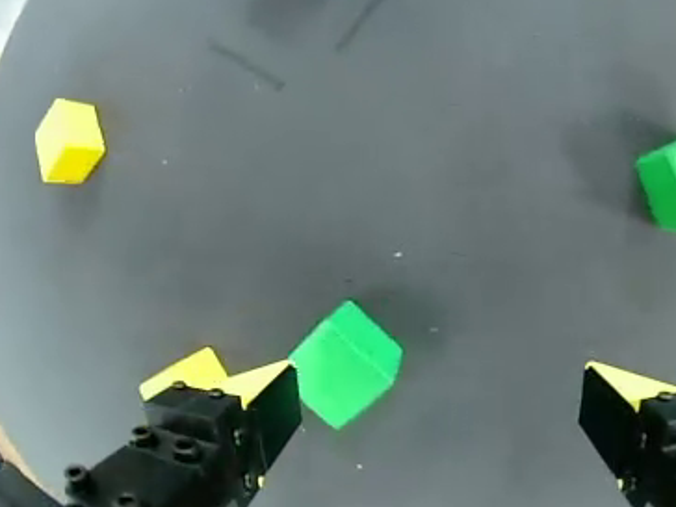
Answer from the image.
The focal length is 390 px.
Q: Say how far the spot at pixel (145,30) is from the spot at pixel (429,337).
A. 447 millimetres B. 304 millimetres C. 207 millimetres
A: C
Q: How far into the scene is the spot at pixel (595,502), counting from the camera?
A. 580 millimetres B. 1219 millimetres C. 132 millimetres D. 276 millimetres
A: C
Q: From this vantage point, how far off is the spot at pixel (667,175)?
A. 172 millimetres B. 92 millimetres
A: B
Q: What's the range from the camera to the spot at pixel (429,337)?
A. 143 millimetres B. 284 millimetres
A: A
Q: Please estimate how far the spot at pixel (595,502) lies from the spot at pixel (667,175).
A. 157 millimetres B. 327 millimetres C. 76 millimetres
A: A
